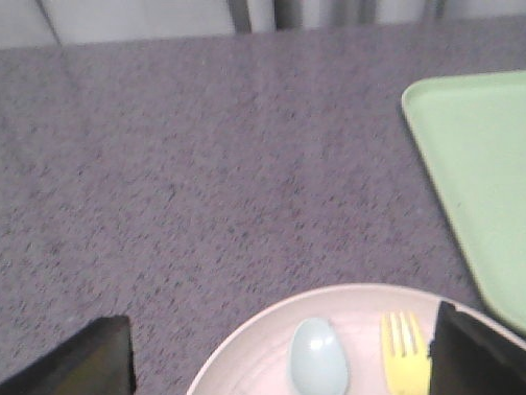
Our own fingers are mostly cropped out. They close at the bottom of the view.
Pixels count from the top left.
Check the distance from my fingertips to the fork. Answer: 0.189 metres
